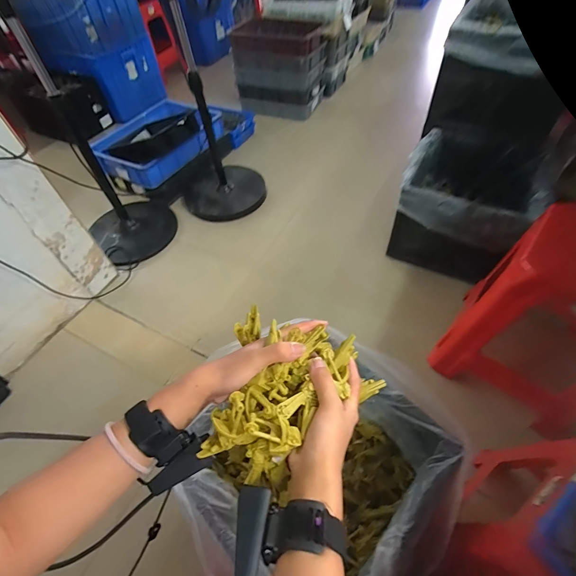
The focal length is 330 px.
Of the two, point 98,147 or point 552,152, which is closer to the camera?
point 552,152

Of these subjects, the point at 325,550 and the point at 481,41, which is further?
the point at 481,41

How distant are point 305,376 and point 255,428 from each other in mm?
81

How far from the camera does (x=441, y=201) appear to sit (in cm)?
106.7

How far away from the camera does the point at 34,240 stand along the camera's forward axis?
1052 mm

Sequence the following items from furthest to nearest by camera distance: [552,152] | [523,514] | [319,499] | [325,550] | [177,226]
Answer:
[177,226], [552,152], [523,514], [319,499], [325,550]

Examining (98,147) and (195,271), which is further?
(98,147)

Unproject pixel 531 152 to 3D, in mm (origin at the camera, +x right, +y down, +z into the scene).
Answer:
(922, -514, 1243)

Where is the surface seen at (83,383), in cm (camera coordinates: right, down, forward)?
(-74.6, 34.8, 119.6)

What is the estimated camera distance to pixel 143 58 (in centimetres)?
207.4

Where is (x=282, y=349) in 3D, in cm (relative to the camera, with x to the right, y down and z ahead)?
(-0.6, 6.3, 34.0)

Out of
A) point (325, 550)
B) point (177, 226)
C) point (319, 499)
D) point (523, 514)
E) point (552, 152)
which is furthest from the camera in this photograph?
point (177, 226)

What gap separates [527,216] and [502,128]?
43.0 centimetres

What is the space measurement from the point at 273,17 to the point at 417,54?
98.5cm

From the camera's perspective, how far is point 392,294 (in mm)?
1239

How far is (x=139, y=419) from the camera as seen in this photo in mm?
329

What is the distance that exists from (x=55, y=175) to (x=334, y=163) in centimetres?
134.2

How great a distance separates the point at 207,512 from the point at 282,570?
0.408 m

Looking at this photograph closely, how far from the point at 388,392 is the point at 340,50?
2.249 meters

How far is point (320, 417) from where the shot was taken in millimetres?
332

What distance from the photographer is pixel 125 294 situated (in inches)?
52.78

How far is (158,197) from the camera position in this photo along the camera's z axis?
1647 millimetres

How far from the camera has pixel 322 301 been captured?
123.1cm
